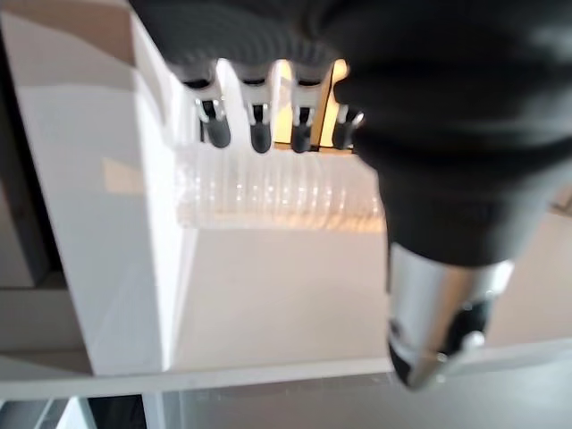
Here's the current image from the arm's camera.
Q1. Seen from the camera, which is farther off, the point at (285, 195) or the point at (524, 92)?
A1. point at (285, 195)

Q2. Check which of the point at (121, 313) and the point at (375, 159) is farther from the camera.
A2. point at (121, 313)

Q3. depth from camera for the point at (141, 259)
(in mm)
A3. 124

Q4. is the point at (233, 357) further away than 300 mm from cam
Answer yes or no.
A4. No

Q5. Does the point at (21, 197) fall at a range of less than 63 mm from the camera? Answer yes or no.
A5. No

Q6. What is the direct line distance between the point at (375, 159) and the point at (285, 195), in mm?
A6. 114

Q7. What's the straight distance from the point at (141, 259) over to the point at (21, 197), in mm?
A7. 61

